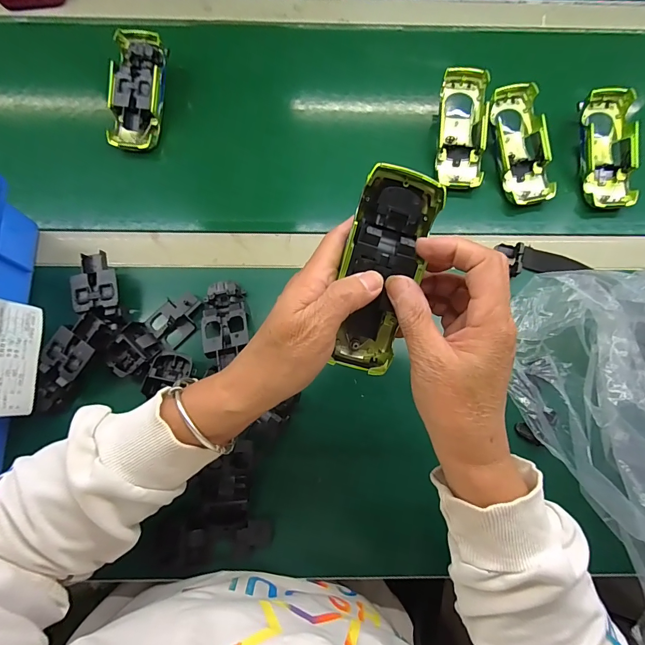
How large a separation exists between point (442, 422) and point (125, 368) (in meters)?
0.313

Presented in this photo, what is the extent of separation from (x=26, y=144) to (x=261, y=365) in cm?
44.1

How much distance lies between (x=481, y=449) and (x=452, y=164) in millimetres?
360

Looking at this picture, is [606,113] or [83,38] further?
[83,38]

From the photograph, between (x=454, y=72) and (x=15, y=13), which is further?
(x=15, y=13)

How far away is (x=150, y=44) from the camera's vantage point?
1.527 ft

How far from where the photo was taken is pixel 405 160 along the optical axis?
1.468ft

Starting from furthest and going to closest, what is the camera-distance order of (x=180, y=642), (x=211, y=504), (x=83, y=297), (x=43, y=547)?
(x=83, y=297) → (x=211, y=504) → (x=43, y=547) → (x=180, y=642)

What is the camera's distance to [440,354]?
0.216m

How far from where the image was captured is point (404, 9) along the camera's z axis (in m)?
0.512

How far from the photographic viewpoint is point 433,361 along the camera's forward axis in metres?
0.216

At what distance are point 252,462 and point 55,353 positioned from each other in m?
0.214

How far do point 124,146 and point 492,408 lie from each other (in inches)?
19.19

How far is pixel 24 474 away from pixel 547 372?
0.423 metres

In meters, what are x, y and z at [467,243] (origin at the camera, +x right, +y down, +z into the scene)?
(0.087, -0.046, 0.219)

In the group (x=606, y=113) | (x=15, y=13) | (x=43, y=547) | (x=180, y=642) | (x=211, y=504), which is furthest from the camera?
(x=15, y=13)

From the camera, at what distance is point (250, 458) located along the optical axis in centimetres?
34.5

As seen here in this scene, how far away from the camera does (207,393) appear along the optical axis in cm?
24.7

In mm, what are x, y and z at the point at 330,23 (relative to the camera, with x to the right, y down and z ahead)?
(13, -399, 521)

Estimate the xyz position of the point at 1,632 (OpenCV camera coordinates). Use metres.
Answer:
(-0.164, 0.161, 0.203)

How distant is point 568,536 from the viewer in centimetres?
22.5

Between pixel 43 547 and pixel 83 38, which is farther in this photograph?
pixel 83 38

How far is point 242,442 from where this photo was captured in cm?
34.2
